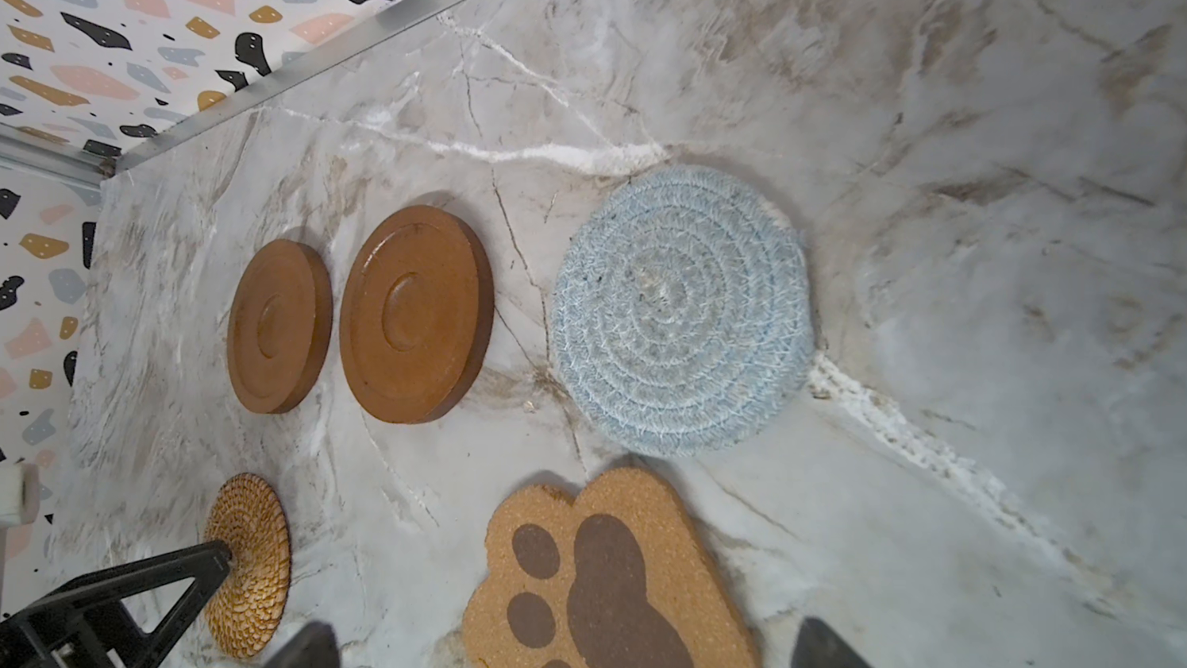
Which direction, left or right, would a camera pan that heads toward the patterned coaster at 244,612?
Left.
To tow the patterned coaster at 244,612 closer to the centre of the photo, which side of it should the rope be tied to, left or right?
Right.
